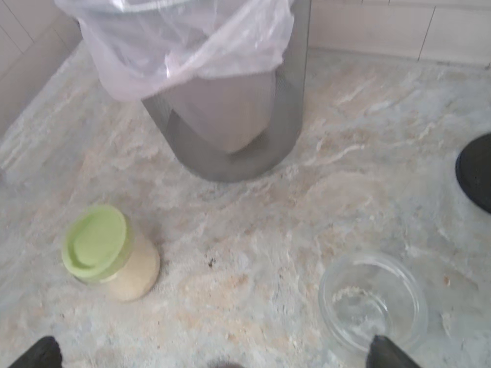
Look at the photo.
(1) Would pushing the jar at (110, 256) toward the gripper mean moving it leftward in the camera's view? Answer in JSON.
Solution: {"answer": "no"}
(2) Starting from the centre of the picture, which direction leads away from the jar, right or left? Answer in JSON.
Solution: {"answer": "right"}
